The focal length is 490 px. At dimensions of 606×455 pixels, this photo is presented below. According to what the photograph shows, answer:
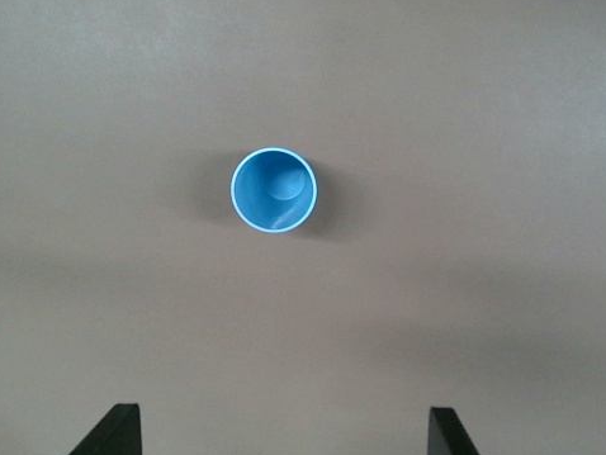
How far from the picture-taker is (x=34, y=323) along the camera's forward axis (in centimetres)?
60.4

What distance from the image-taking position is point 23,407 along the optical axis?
2.063ft

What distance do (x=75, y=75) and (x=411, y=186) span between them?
38.7 centimetres

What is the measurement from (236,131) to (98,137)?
15.5 centimetres

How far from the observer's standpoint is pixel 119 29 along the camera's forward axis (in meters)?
0.529

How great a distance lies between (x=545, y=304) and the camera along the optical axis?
0.565 m

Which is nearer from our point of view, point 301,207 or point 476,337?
point 301,207

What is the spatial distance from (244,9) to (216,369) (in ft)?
1.360

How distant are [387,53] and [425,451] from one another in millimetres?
485

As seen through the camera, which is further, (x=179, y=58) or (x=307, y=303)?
(x=307, y=303)

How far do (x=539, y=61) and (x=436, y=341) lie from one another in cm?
33.4

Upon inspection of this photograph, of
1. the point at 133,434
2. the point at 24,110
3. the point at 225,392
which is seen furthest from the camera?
the point at 225,392

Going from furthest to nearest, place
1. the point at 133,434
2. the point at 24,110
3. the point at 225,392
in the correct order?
the point at 225,392
the point at 24,110
the point at 133,434

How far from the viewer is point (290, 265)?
573 mm

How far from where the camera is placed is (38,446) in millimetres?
640

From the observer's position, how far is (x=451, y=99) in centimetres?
52.5

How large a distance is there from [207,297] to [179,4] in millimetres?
323

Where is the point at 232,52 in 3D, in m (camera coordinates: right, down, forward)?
(-0.074, -0.186, 0.528)

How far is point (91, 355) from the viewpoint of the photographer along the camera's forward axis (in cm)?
60.9

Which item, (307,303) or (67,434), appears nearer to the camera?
(307,303)

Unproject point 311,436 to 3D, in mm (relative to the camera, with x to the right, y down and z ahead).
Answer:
(11, 267, 617)

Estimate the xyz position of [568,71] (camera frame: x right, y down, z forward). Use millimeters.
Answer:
(283, -166, 512)

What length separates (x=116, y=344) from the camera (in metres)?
0.604
